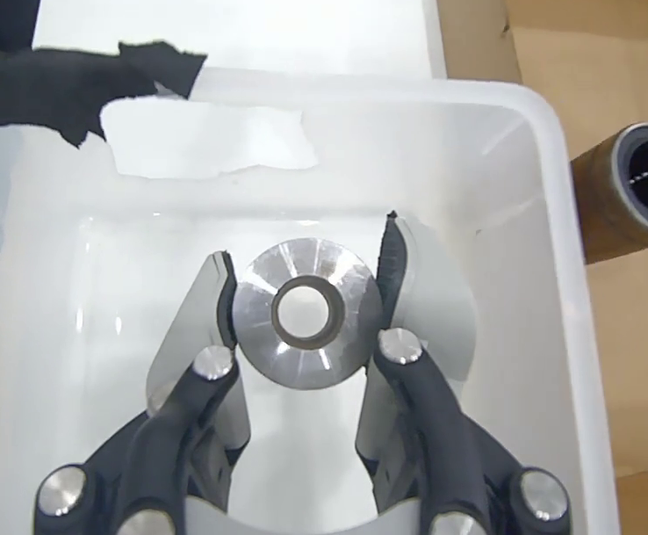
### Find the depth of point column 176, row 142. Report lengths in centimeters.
15.0 cm

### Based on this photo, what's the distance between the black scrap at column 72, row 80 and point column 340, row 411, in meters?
0.169 m

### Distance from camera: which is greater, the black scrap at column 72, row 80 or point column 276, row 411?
point column 276, row 411

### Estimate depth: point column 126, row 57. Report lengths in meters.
0.114 m

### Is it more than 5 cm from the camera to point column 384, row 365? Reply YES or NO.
YES

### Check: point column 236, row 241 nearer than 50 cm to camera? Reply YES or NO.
YES

